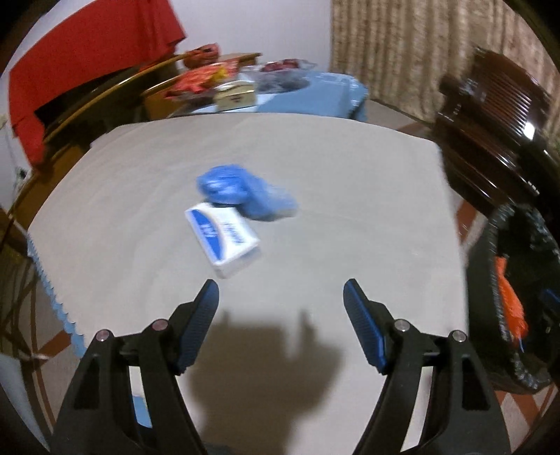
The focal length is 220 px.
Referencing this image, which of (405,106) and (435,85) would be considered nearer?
(435,85)

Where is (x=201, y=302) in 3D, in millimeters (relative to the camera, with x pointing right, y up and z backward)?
(-38, -34, -92)

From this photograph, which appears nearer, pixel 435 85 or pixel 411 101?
pixel 435 85

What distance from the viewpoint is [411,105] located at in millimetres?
1567

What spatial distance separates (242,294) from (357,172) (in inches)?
10.48

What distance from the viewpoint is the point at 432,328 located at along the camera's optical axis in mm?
181

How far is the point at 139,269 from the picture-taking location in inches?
10.20

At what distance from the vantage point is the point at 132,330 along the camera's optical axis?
204 mm

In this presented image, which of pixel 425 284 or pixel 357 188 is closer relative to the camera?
pixel 425 284

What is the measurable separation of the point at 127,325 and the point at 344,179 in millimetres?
388

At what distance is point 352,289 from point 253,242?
0.150m

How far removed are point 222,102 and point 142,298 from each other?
0.553 m

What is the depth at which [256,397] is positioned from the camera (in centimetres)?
16.2

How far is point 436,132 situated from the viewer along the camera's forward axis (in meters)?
0.913

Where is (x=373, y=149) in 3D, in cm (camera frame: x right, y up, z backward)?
(18.3, 15.8, -37.8)

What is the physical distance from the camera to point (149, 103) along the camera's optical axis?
92.4 cm

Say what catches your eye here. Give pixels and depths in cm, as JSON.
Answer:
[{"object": "crumpled blue glove", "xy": [244, 193], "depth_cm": 26.4}, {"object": "grey tablecloth", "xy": [139, 196], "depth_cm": 36.0}]

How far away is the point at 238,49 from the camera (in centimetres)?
132.4
